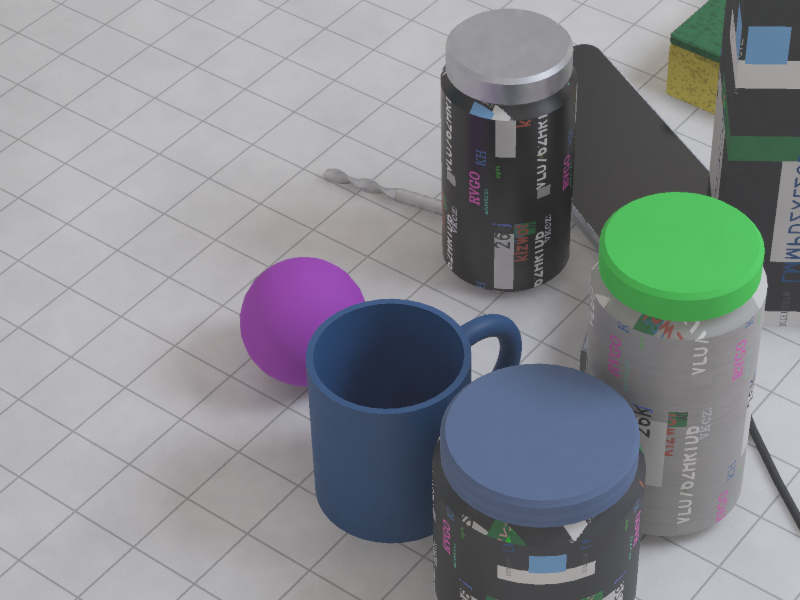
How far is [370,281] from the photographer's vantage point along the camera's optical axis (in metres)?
1.03

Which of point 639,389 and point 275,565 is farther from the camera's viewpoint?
point 275,565

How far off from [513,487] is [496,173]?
0.684 feet

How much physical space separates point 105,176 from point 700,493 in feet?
1.23

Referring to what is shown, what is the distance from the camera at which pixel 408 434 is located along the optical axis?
0.86 m

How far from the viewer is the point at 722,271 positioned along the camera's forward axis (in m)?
0.82

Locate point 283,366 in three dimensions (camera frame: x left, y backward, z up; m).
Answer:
(0.052, -0.945, -0.030)

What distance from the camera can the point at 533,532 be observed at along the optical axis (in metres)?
0.80

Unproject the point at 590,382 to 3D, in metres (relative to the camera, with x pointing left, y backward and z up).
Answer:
(-0.075, -0.839, -0.033)

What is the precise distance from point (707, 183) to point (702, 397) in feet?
0.80

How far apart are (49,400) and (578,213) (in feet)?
0.90

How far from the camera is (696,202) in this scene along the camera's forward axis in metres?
0.85

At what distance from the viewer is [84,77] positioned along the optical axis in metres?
1.16

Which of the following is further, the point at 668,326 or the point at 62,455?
the point at 62,455

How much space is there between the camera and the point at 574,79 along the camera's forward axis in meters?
0.96

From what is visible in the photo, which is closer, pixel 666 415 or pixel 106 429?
pixel 666 415

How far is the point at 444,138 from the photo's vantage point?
97.6 centimetres
